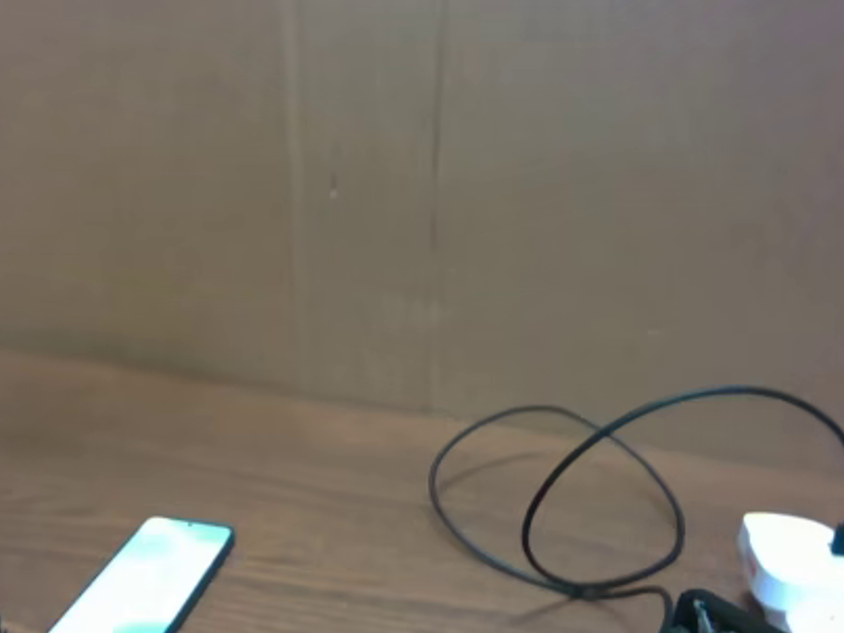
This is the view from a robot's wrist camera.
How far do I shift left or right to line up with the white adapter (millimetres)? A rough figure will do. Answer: 277 millimeters to the right
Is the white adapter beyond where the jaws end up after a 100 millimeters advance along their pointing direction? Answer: yes
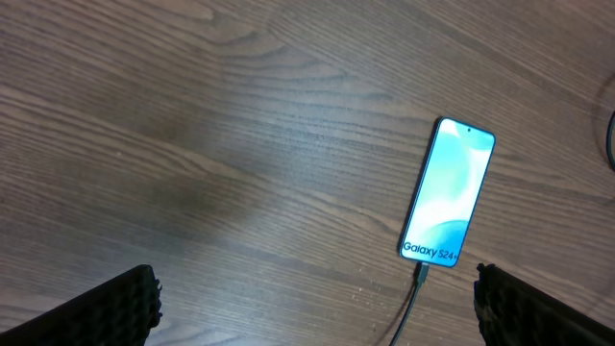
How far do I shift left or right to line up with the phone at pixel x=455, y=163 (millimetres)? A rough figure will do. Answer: 160 millimeters to the right
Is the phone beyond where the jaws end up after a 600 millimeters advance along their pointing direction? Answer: no
